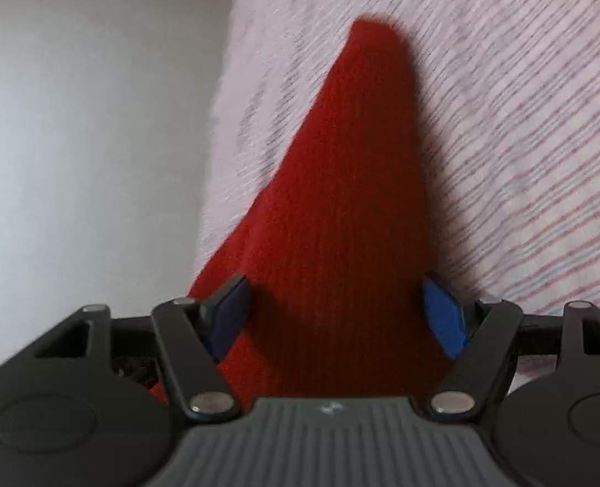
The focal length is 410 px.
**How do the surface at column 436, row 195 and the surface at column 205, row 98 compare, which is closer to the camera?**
surface at column 436, row 195

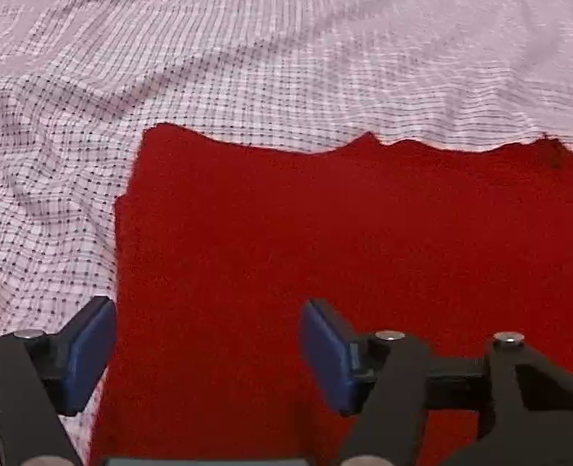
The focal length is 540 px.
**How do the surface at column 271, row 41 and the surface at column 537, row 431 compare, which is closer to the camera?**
surface at column 537, row 431

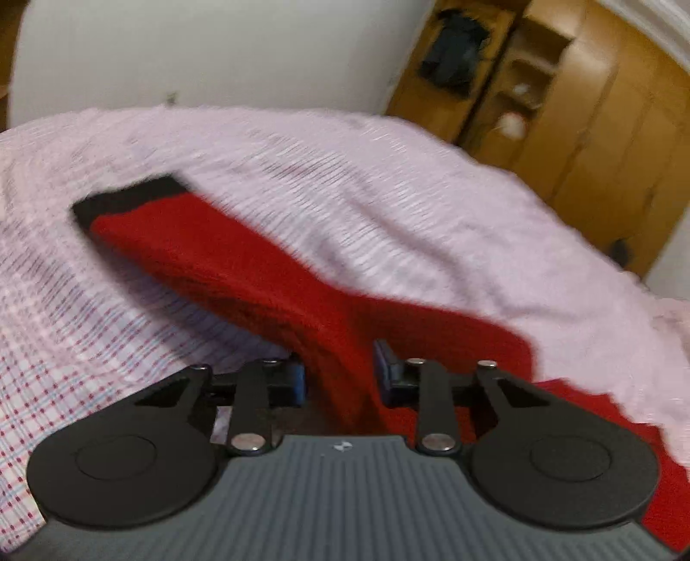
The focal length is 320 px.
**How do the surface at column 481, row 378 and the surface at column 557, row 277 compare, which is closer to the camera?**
surface at column 481, row 378

